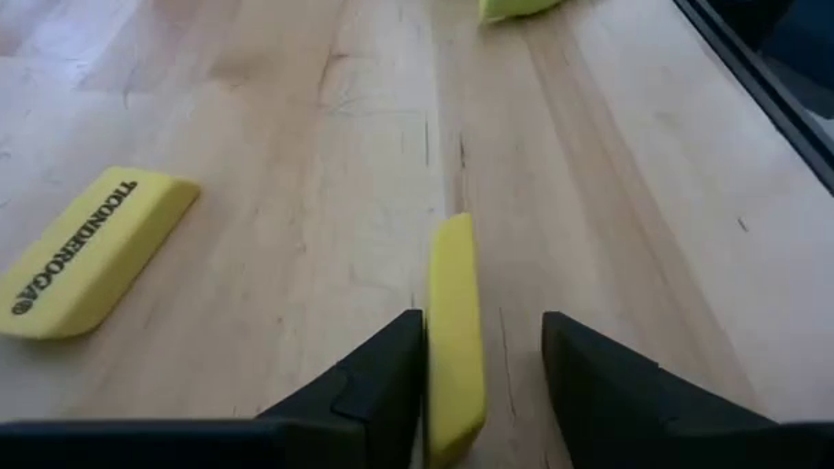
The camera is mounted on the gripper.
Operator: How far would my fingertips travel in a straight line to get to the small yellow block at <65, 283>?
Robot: 3.9 in
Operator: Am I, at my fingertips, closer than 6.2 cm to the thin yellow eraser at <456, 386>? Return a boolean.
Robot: true
